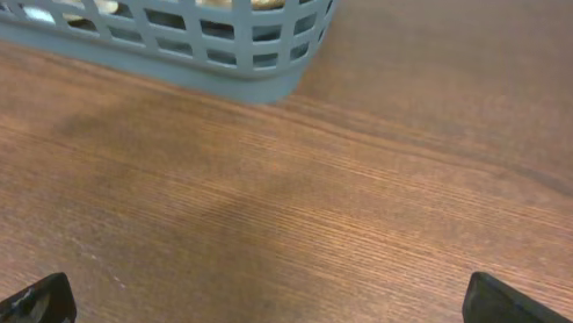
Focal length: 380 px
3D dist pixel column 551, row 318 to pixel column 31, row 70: 36.5cm
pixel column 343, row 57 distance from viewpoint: 33.2cm
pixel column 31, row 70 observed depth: 30.3cm
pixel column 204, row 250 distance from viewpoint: 22.7cm
